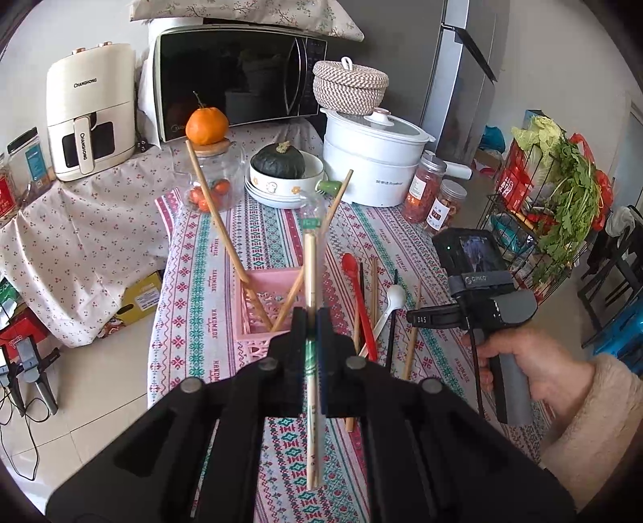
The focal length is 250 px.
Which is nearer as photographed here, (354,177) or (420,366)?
(420,366)

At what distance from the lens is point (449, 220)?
0.44 meters

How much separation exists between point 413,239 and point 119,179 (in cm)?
64.6

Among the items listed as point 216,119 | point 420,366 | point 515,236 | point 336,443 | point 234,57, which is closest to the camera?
point 336,443

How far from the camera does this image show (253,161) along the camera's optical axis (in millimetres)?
443

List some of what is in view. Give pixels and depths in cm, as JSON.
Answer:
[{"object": "orange", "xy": [207, 126], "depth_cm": 35.5}, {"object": "white pot", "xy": [373, 160], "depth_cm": 43.2}, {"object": "green squash", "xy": [281, 173], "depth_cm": 42.8}, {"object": "pink basket", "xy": [256, 290], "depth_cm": 24.1}]

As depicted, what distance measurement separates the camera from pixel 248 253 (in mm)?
381

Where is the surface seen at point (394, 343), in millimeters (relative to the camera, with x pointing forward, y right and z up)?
(296, 110, -119)

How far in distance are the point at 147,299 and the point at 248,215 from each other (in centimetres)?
39.2

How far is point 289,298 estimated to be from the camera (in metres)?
0.24

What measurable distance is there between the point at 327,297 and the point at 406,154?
307mm

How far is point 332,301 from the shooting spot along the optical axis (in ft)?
1.11

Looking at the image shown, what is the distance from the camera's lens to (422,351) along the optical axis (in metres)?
0.29

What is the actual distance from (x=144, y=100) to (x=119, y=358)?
2.094ft

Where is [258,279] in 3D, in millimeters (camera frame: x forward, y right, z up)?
(237, -51, -26)

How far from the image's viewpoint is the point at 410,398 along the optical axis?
0.212 feet

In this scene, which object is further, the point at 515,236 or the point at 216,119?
the point at 515,236

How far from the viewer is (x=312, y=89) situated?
1.868 ft
